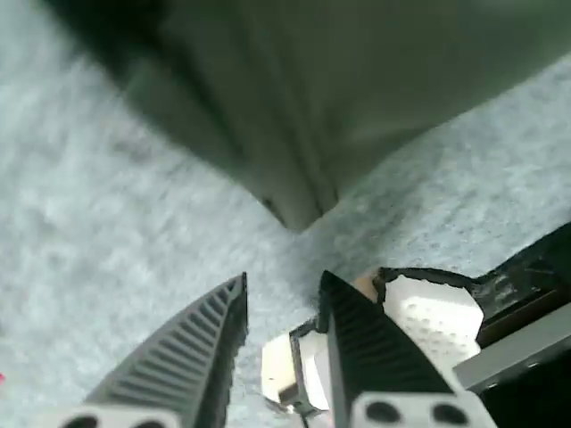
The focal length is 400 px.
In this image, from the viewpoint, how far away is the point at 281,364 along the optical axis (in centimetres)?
24.0

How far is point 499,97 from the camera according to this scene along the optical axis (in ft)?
0.514

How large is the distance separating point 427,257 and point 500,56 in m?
0.099

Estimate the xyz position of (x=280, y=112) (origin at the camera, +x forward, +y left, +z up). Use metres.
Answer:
(0.137, 0.001, 0.035)

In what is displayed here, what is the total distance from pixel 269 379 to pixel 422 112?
17.7 cm

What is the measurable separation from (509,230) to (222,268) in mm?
147

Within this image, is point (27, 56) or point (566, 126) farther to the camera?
point (566, 126)

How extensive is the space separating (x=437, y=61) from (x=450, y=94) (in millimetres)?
15

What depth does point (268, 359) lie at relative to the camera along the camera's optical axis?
0.229 metres

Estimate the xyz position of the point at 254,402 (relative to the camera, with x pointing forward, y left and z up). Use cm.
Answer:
(25.0, 1.8, -11.7)

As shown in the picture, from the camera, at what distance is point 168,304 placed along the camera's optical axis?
0.181m

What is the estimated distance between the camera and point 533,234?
0.702 ft

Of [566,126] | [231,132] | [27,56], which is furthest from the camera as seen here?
[566,126]

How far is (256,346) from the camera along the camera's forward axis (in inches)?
8.21

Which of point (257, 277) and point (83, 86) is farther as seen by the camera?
point (257, 277)

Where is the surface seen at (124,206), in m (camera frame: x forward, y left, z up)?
(0.146, 0.057, 0.003)

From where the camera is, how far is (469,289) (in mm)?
223

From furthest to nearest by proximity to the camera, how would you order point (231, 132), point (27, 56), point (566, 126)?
point (566, 126), point (231, 132), point (27, 56)

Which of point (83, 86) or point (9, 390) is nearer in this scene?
point (83, 86)

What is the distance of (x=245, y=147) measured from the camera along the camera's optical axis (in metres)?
0.142

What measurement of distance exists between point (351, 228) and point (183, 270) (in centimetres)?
7.5

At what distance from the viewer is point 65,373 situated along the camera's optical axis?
0.649 ft
